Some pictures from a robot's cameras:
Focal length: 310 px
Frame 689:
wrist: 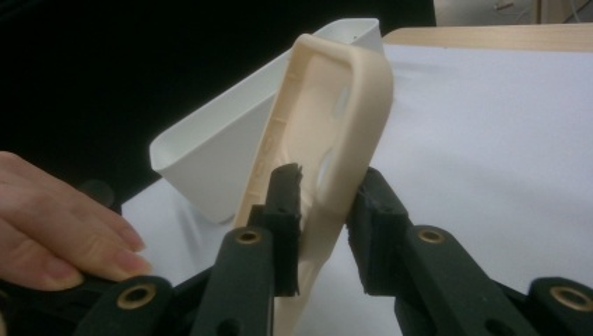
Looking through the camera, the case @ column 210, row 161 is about 29 cm away.
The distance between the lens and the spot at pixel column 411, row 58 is 43 cm.
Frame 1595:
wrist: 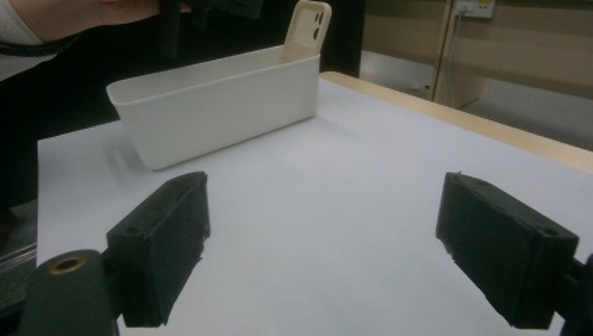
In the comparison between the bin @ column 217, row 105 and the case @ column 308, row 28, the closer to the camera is the bin.
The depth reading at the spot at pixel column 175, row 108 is 35 cm.
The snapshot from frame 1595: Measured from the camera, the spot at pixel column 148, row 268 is 6 cm away.
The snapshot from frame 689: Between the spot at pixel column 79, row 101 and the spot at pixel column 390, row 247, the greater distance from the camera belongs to the spot at pixel column 79, row 101.
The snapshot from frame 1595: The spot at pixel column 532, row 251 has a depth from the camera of 7 cm.
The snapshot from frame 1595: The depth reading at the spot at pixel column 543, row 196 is 30 cm.
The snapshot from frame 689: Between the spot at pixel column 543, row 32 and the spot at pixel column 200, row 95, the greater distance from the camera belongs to the spot at pixel column 200, row 95.
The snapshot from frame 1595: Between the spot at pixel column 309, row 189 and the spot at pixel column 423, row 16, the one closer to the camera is the spot at pixel column 309, row 189.
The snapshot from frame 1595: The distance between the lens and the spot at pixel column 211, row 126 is 39 cm.
